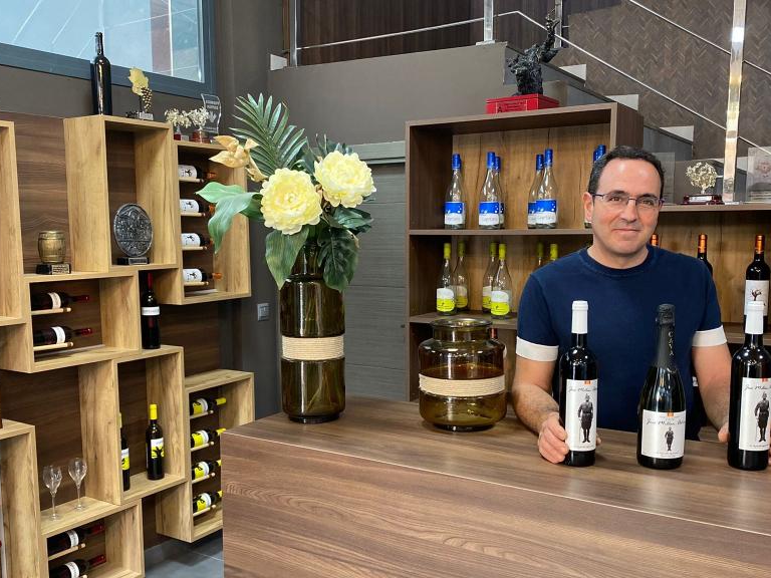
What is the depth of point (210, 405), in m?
3.74
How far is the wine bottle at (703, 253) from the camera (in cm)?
277.9
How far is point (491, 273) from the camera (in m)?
3.33
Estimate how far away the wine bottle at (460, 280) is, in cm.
338.5
